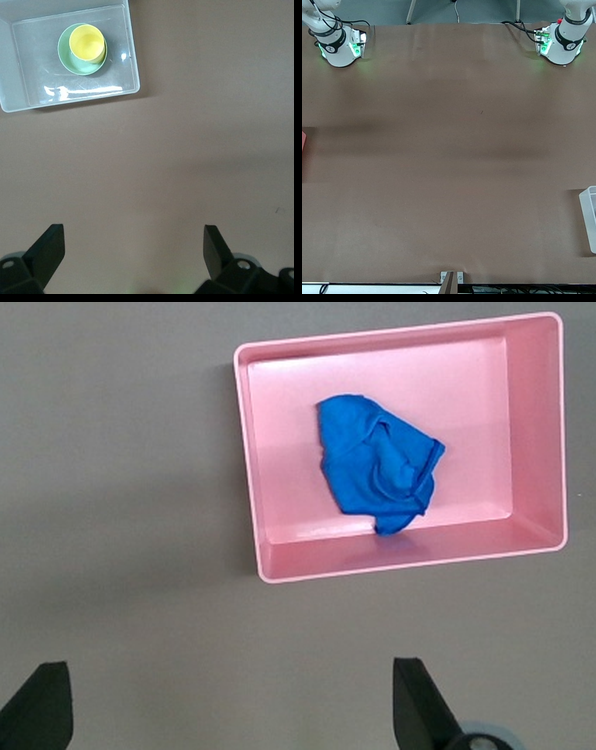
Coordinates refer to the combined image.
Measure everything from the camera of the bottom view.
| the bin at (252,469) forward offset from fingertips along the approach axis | 0.440 m |
